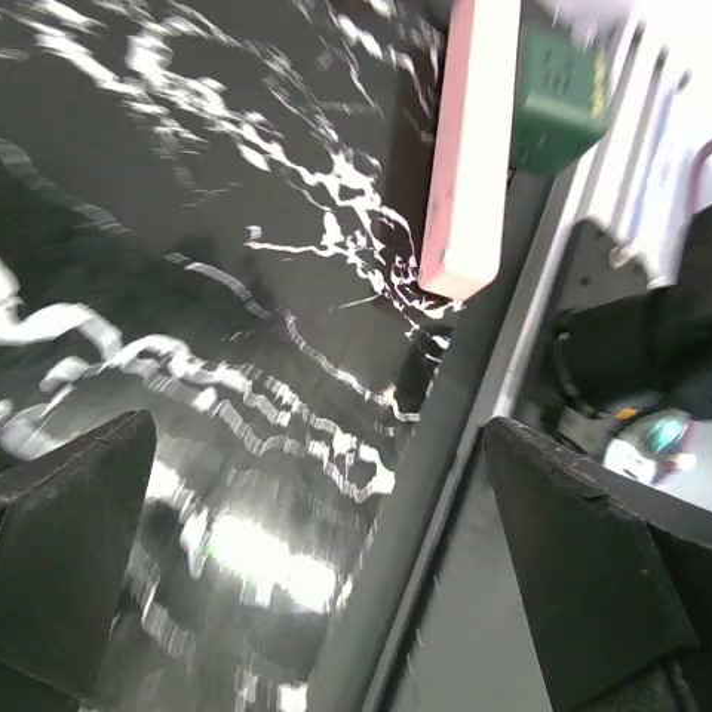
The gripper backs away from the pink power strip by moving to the left.
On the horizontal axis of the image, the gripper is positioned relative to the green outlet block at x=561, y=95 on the left.
